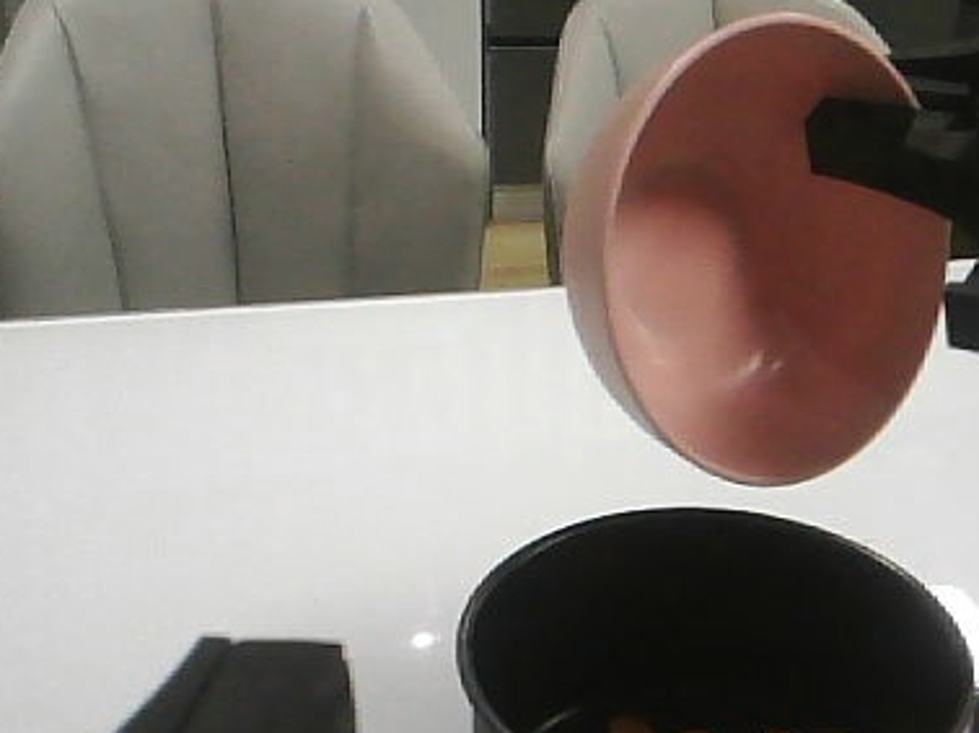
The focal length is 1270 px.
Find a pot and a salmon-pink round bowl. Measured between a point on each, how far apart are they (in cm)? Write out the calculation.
Pot: at (736, 625), depth ≈ 49.5 cm
Salmon-pink round bowl: at (754, 299), depth ≈ 40.9 cm
Difference across the image ≈ 11.7 cm
Depth difference = 49.5 − 40.9 = 8.6 cm
Distance = √(difference across the image² + depth difference²) = √(11.7² + 8.6²) = 14.5 cm
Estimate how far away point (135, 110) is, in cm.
120.2
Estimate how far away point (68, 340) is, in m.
0.809
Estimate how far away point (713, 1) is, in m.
1.406
